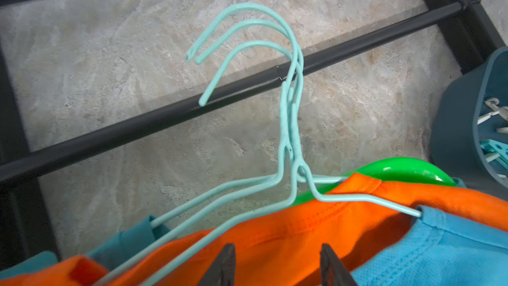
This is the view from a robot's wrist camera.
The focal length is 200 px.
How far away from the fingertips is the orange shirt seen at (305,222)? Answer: 2.6 centimeters
